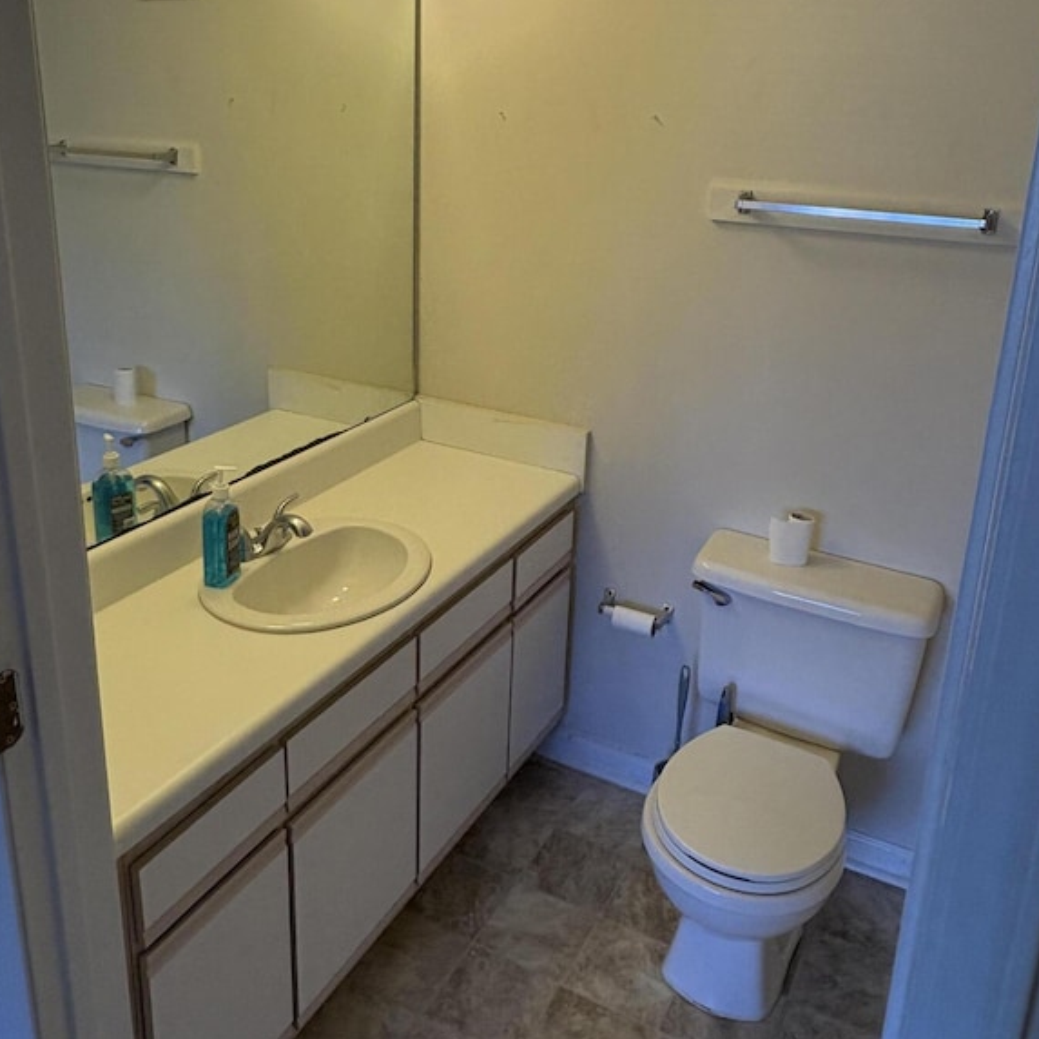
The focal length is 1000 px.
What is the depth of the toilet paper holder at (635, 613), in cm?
245.7
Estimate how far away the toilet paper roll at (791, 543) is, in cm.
215.2
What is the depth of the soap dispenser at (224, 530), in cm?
184.9
